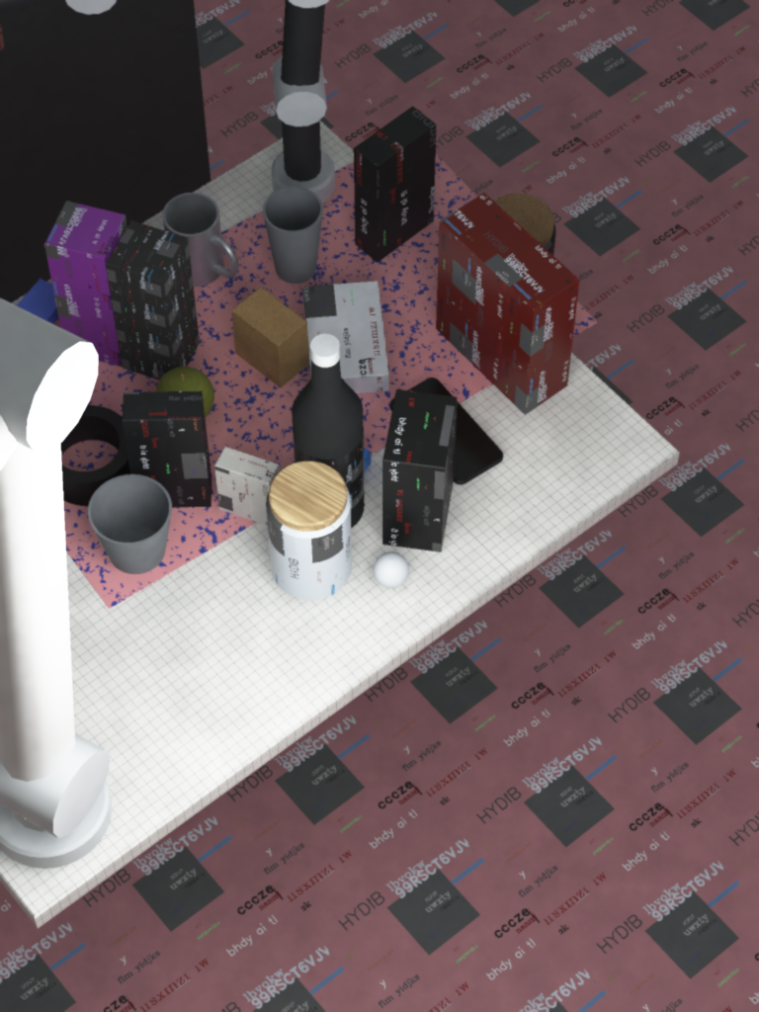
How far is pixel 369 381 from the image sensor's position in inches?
104.50

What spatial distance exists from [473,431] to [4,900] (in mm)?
934

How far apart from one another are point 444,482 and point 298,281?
0.436 metres

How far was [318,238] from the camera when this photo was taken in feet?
8.894

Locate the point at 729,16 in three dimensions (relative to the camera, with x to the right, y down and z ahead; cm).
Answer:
(59.4, -83.0, 388.5)

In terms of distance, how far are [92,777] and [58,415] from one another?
56.0 centimetres

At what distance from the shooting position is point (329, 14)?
3889mm

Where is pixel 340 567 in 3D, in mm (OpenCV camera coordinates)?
(-42, 67, 2485)

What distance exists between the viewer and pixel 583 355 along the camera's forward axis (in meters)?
3.497

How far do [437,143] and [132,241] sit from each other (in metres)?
1.276

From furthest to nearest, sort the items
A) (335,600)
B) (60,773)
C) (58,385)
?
(335,600) > (60,773) > (58,385)

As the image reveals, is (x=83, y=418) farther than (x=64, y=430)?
Yes

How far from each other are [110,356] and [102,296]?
4.44 inches

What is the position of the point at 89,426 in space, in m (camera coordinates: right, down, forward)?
(-0.331, -0.091, 2.614)

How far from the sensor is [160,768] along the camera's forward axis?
2410mm

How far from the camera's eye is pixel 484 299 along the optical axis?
2.572 m

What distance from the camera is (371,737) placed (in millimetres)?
3143

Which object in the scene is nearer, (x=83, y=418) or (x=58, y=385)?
(x=58, y=385)

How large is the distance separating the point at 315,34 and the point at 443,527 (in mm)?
581

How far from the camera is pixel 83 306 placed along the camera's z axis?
2.613 m

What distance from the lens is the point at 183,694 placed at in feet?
8.064

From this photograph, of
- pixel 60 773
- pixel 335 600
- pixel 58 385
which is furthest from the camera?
pixel 335 600
